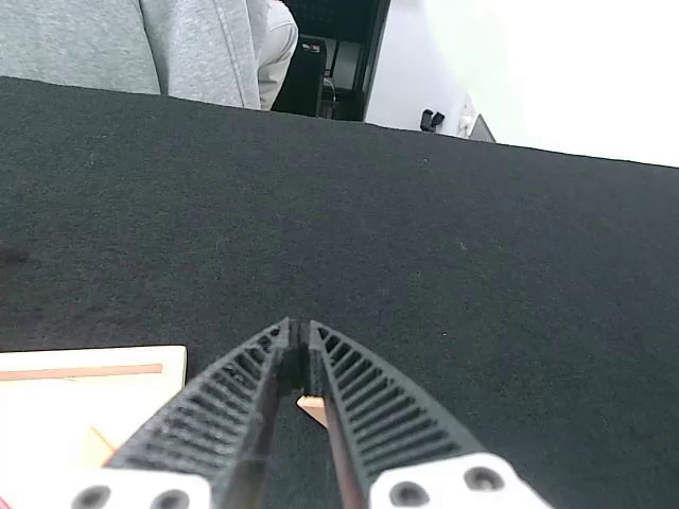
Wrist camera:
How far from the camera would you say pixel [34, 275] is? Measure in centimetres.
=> 25.7 cm
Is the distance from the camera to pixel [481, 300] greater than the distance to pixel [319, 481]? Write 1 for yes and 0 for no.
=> 1
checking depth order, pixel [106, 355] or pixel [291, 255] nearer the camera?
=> pixel [106, 355]
